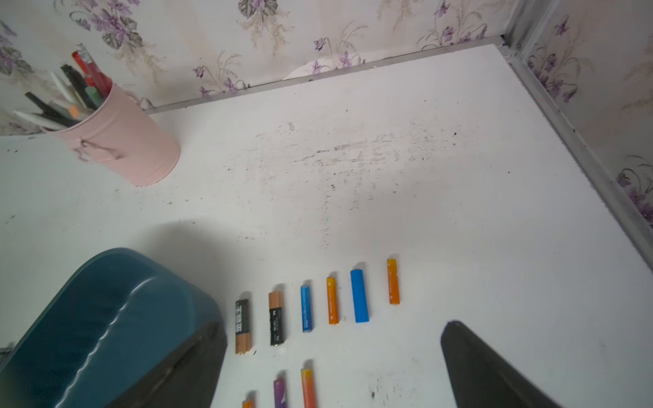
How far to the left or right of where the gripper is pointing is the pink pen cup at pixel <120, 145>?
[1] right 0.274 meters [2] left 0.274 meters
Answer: 2
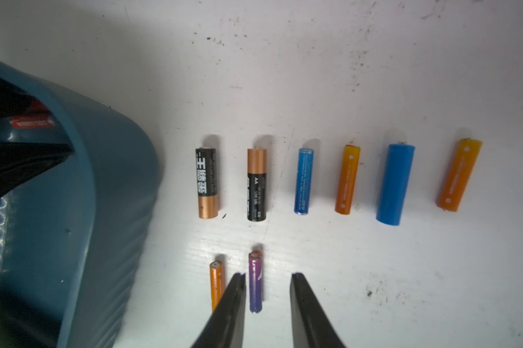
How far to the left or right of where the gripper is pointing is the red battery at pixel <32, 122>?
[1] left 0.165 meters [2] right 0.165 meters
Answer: 1
